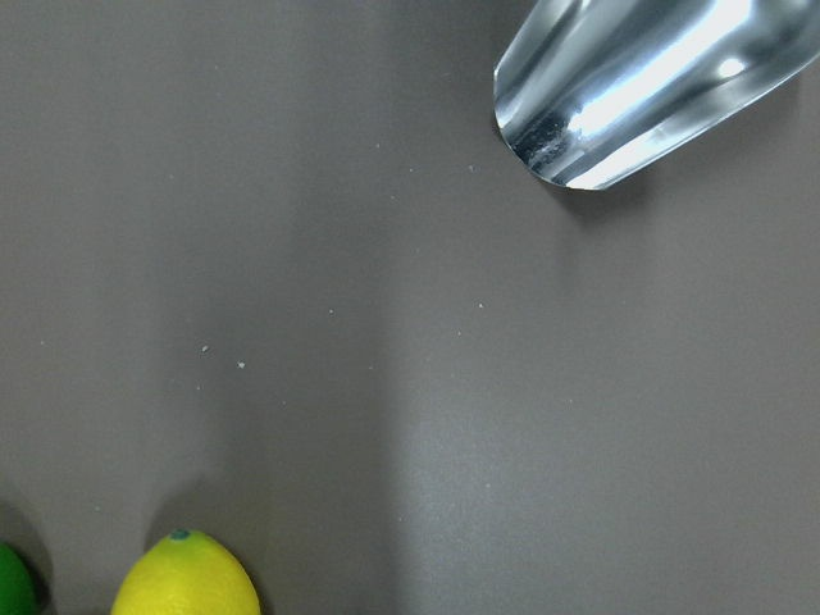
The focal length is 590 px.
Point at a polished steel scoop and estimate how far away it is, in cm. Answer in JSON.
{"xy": [607, 83], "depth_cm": 24.7}
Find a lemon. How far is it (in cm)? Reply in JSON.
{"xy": [188, 575], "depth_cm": 25.8}
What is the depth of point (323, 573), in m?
0.30
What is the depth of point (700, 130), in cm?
24.3
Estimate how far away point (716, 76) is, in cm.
24.0
